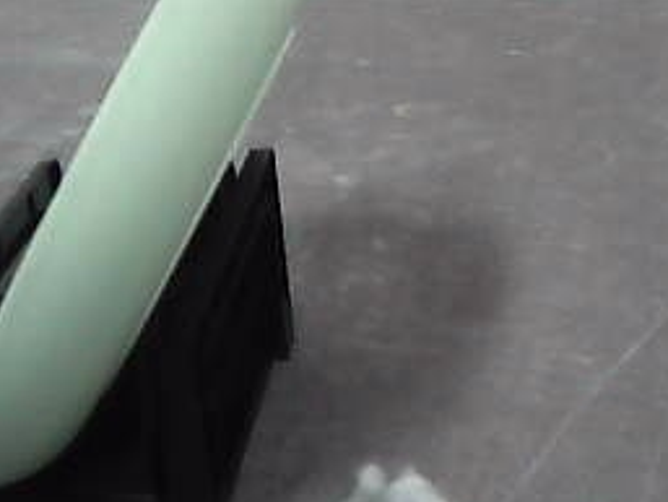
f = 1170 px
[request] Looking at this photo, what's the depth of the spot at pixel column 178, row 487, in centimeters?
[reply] 31.8
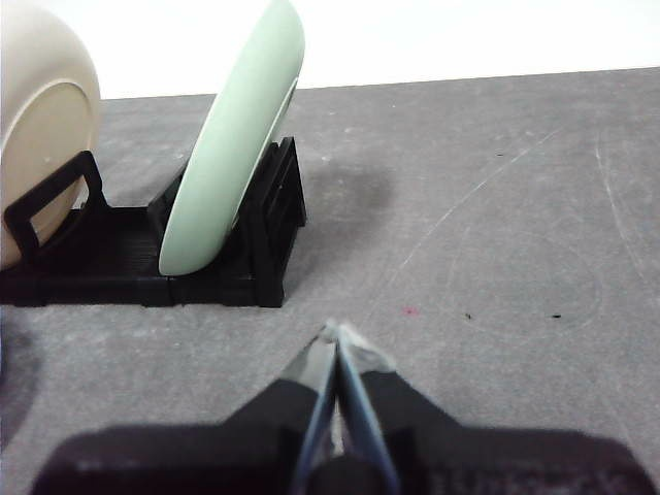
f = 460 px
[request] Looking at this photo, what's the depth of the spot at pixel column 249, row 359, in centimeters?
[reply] 28.5
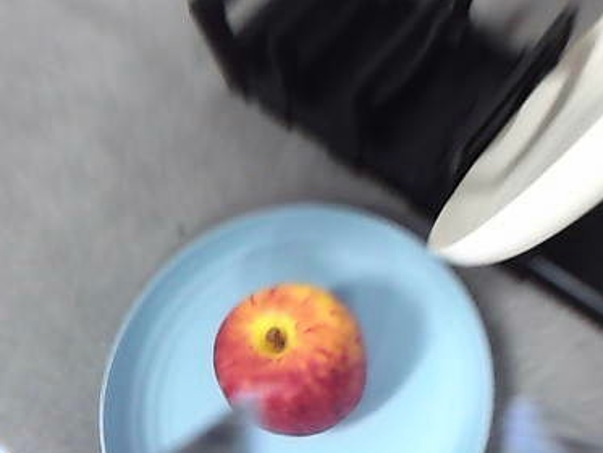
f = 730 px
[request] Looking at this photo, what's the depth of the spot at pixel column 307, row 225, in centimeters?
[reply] 41.4
